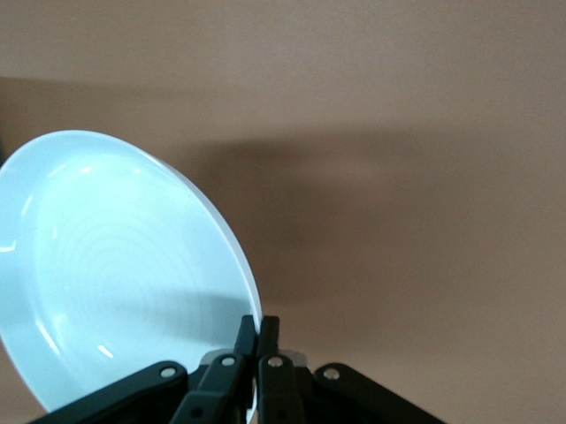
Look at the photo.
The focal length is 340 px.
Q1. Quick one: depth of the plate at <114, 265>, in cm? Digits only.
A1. 19.3

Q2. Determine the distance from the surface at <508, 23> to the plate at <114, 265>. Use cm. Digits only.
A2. 37.5

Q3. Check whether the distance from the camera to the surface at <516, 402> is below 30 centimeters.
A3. No.

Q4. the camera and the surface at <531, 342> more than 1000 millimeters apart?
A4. No.

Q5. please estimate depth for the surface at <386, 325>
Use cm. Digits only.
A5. 42.5

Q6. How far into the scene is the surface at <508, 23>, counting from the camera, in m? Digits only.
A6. 0.304

